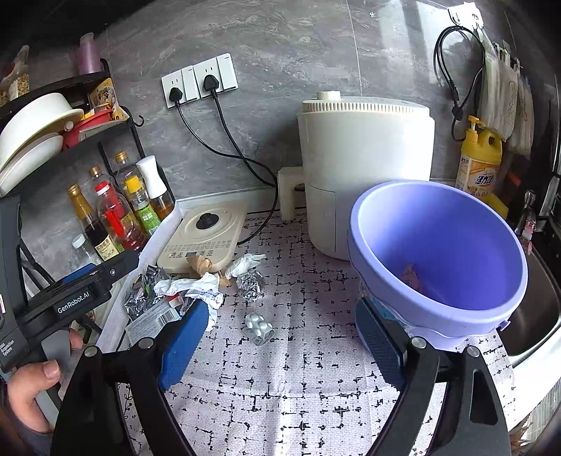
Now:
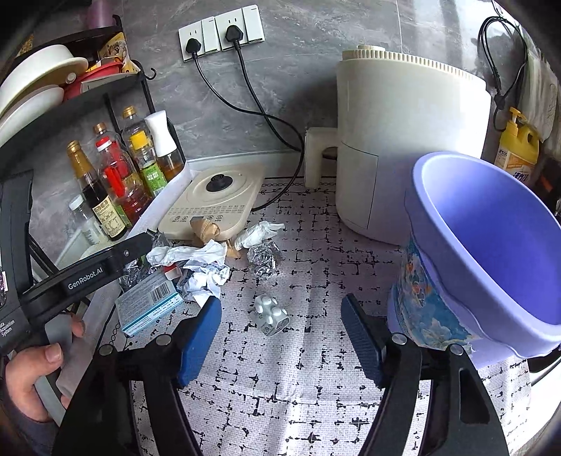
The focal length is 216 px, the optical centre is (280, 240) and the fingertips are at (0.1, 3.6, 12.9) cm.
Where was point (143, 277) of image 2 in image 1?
[149, 306]
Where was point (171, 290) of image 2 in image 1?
[175, 316]
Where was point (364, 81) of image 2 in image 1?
[319, 131]
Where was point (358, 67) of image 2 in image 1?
[313, 119]
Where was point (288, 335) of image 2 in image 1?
[275, 344]
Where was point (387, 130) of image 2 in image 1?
[341, 170]
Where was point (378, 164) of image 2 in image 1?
[336, 199]
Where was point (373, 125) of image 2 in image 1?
[329, 167]
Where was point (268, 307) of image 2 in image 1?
[256, 322]
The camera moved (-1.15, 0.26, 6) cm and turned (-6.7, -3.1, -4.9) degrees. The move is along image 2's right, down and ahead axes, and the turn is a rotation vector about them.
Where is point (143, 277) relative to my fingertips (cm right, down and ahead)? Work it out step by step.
Match in image 1: (149, 306)
Lens distortion: too large to triangulate
Estimated depth: about 27.8 cm
Right of the camera: about -20.8 cm
Down from the camera: about 5.6 cm
From the fingertips = (right, down, depth) - fingertips = (-20.8, 5.6, 27.8) - (0.1, 3.6, 12.9) = (-20.9, 2.0, 14.9) cm
Between the fingers? no
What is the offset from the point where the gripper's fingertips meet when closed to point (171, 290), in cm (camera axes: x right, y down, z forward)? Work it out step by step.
Match in image 1: (175, 316)
Lens distortion: too large to triangulate
Estimated depth: about 25.4 cm
Right of the camera: about -14.4 cm
Down from the camera: about 6.6 cm
From the fingertips = (right, down, depth) - fingertips = (-14.4, 6.6, 25.4) - (0.1, 3.6, 12.9) = (-14.5, 3.0, 12.5) cm
Between the fingers? no
